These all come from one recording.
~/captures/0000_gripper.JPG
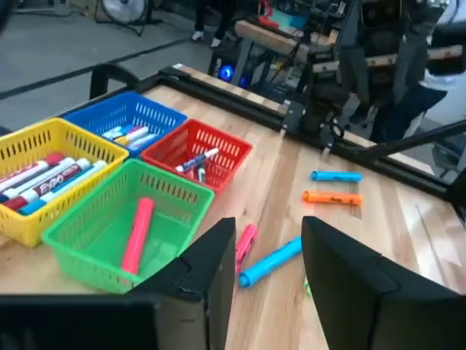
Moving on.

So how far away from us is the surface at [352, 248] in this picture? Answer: 7.9 cm
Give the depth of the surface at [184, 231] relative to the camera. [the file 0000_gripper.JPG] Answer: 39.1 cm
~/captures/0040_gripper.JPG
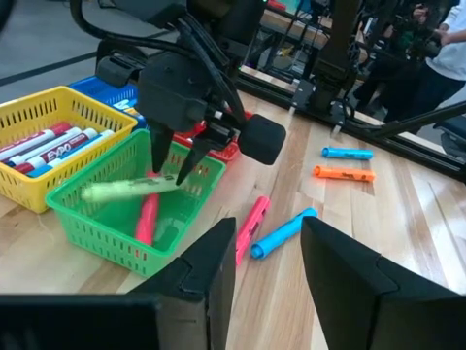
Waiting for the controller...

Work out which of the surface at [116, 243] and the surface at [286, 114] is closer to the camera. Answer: the surface at [116, 243]
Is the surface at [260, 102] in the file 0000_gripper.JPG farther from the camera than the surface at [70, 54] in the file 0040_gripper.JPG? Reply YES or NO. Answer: NO
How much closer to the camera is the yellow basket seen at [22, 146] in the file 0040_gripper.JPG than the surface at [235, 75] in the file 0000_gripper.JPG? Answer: 171.0 cm
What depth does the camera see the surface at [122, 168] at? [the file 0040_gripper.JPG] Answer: 35.9 cm
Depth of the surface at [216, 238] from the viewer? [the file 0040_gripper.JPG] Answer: 8.6 cm
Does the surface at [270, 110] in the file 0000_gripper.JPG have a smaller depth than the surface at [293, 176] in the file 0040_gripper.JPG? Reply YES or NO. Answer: NO
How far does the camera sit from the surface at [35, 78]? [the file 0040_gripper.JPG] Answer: 226.2 cm
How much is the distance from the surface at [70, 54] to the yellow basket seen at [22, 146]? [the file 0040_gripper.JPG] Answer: 280.5 cm
